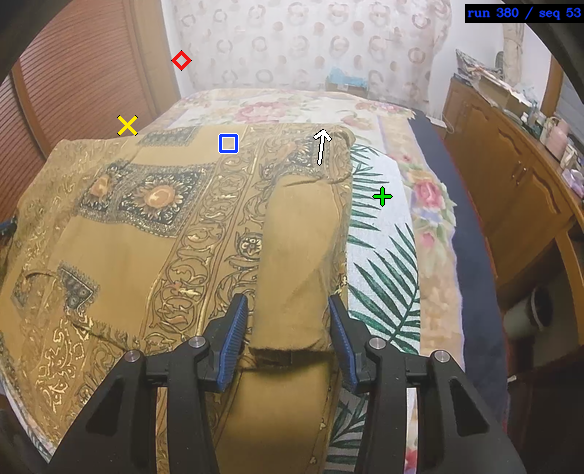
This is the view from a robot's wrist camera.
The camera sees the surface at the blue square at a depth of 8.8 inches.
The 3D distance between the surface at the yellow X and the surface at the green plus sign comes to 51.0 inches.
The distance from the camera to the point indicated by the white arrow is 7.6 inches.
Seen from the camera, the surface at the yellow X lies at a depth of 34.2 inches.
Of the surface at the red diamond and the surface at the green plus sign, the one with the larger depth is the surface at the red diamond.
